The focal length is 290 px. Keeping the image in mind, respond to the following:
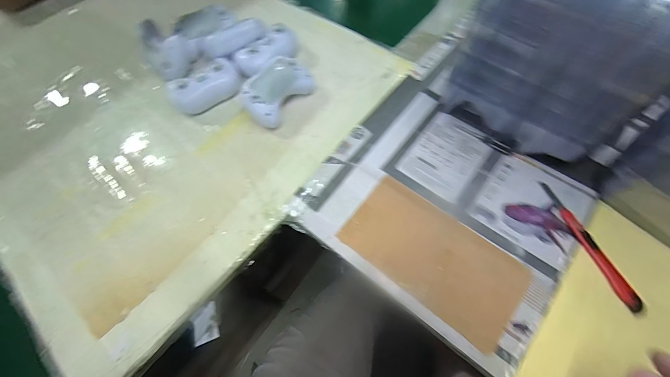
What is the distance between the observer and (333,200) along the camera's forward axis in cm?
38.8

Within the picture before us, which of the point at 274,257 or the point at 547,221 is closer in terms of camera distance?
the point at 547,221

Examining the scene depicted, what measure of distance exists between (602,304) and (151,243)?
1.751ft

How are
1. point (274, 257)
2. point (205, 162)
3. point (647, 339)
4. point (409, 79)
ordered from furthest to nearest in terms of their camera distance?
point (274, 257) → point (409, 79) → point (205, 162) → point (647, 339)

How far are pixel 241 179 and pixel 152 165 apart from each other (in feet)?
0.482

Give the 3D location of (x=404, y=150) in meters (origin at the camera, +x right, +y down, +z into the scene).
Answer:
(0.099, -0.055, 0.419)

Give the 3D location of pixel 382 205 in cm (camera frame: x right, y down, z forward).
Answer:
(6.2, 2.3, 38.6)

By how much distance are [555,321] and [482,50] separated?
0.312m

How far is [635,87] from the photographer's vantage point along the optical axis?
0.895ft

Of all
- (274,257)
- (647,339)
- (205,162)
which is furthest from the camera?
(274,257)

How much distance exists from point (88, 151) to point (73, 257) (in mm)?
172

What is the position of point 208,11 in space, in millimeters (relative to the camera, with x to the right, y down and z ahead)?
(-221, -310, 510)

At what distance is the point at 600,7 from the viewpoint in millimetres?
258

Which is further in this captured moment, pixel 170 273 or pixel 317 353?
pixel 317 353

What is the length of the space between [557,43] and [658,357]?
0.900 feet

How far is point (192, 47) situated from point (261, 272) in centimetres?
54.9

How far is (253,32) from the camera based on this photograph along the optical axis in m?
0.496

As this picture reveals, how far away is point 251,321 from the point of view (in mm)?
830

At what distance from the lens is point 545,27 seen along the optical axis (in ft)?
0.932

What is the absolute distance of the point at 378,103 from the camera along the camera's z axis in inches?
17.95

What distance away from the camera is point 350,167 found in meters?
0.406

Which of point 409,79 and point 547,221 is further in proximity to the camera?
point 409,79

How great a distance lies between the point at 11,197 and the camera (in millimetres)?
439
